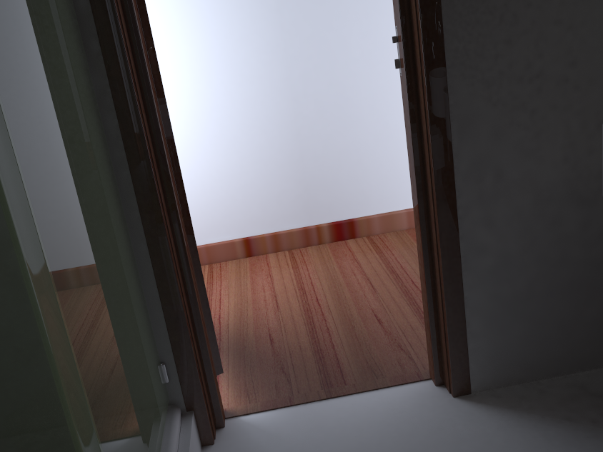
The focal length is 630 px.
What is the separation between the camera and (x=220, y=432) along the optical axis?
1.98 m

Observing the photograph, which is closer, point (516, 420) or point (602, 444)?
point (602, 444)

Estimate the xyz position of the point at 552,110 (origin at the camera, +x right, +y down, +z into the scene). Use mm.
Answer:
(690, -318, 1736)

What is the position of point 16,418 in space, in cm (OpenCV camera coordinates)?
(-45, 31, 101)

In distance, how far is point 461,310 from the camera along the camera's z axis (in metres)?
1.89

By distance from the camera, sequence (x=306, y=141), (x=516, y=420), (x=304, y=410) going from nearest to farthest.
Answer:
(x=516, y=420) → (x=304, y=410) → (x=306, y=141)

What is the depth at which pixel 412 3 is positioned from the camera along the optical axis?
1653 millimetres

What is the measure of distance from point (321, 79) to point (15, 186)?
8.05 ft

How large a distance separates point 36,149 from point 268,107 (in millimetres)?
2207

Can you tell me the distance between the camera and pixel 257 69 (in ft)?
10.4

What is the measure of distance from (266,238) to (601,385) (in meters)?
1.89

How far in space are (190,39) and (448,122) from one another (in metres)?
1.78

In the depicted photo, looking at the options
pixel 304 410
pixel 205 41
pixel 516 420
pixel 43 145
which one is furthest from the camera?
pixel 205 41

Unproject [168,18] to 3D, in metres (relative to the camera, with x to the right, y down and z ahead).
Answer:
(-0.64, -1.00, 3.04)

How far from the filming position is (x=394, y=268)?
2992 mm

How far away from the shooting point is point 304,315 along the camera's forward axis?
2662 mm

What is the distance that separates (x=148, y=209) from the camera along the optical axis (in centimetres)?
169

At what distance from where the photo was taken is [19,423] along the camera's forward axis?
3.34ft

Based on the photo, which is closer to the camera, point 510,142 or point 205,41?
point 510,142

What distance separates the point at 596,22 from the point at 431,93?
475 millimetres

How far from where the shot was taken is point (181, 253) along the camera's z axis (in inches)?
71.7

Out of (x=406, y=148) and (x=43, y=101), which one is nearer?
(x=43, y=101)

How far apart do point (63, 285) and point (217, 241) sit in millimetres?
2297
